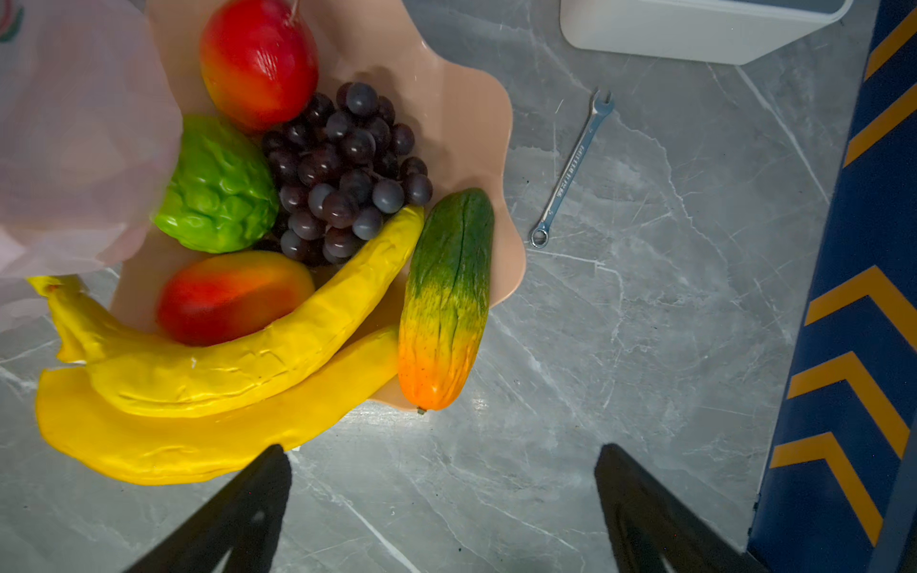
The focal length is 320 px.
If you push the green lime sideways from its left side, as seen from the camera, does it move away from the gripper or toward the gripper?
toward the gripper
Tracing a straight line with your finger from the green lime toward the oblong green-to-orange toy fruit at (447, 293), do you move left or right?
right
